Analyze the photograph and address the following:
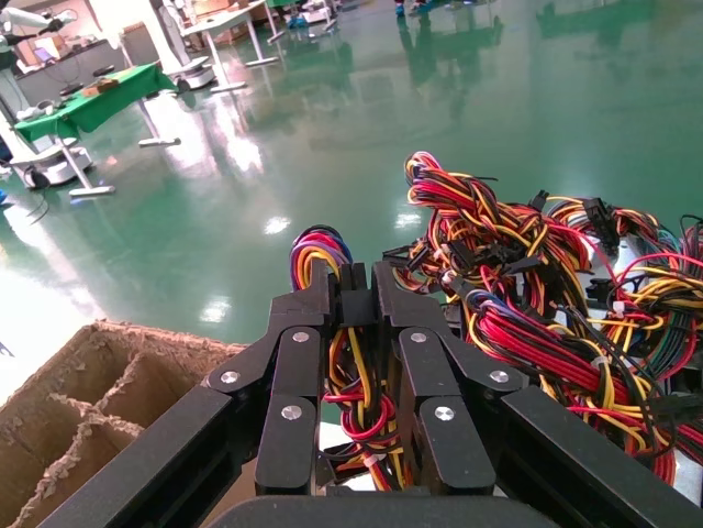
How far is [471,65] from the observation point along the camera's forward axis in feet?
14.134

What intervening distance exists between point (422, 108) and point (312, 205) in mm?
1463

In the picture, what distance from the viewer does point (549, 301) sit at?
30.9 centimetres

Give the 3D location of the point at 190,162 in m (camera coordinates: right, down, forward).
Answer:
(-1.384, -0.873, 4.030)

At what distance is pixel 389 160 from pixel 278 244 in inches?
39.68

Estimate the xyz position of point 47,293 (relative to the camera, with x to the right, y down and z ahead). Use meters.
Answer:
(-1.883, 0.179, 2.833)

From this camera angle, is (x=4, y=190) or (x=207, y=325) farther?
(x=4, y=190)

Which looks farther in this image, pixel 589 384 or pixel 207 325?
pixel 207 325

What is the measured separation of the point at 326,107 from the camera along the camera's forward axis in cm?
430.4

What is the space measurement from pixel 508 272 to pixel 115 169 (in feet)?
15.797

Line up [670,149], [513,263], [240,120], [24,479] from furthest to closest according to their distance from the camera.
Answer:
[240,120], [670,149], [24,479], [513,263]

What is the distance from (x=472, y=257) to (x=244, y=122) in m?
4.589

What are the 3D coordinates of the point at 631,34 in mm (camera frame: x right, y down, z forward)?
(2230, -1837, 3979)

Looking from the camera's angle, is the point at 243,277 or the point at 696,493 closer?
the point at 696,493

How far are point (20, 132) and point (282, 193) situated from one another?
2.341 meters

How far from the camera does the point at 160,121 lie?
5375mm

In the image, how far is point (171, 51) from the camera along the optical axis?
20.811ft

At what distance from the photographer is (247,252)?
104.14 inches

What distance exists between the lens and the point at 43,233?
3618 millimetres

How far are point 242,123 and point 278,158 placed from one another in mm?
1173

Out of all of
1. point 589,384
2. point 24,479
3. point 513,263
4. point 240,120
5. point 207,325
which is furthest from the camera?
point 240,120

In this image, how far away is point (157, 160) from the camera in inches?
168.63

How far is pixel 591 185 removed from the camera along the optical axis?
2.555 metres
